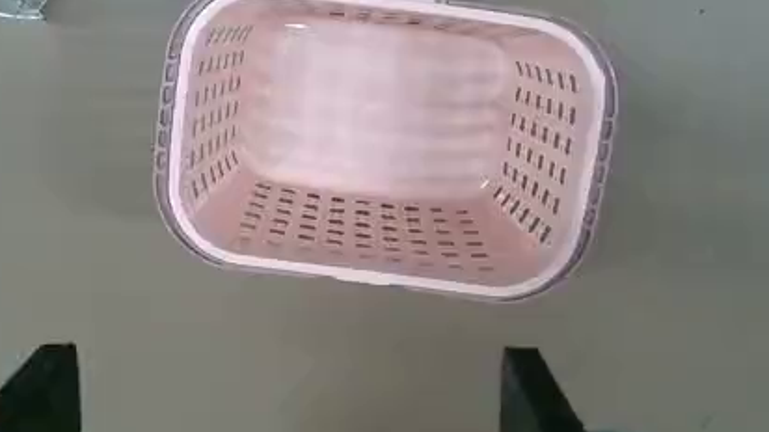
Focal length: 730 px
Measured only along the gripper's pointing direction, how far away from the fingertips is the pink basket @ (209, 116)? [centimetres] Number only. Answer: 39.1
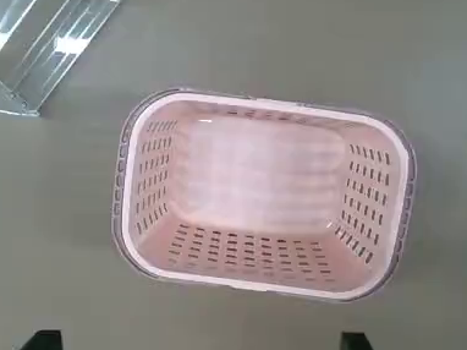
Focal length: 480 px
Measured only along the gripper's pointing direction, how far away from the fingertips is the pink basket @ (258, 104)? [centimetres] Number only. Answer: 33.1
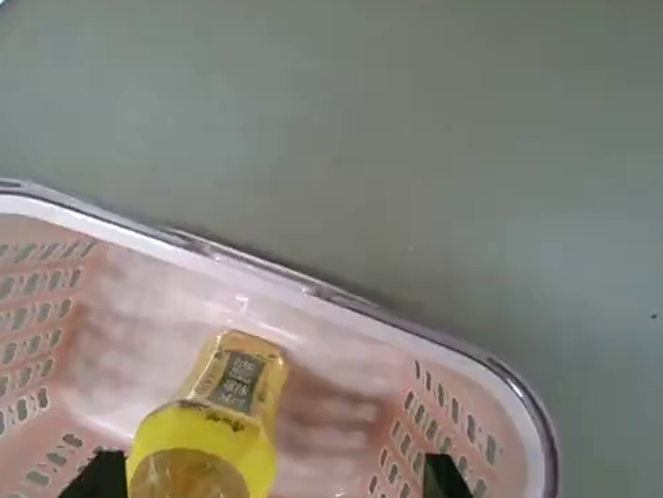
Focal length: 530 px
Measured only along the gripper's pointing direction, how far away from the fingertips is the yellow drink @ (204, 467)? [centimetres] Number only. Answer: 4.1
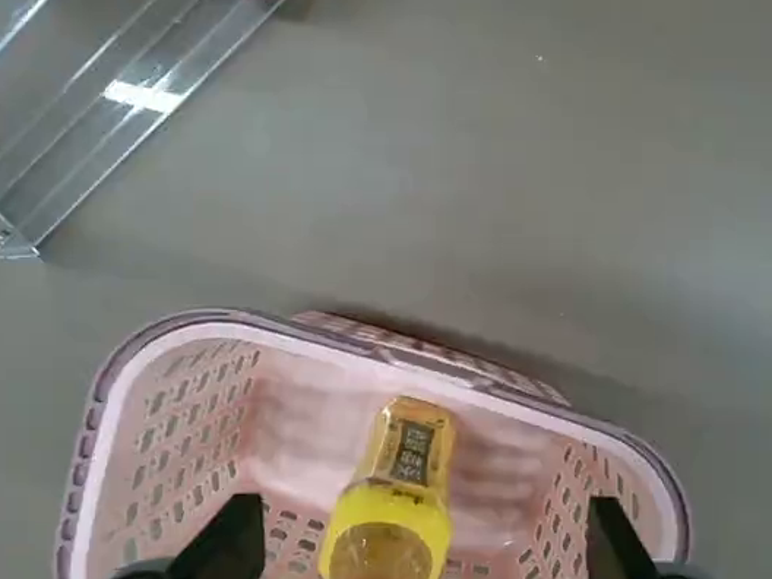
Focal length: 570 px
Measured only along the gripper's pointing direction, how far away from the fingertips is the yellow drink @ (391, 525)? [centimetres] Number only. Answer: 10.5
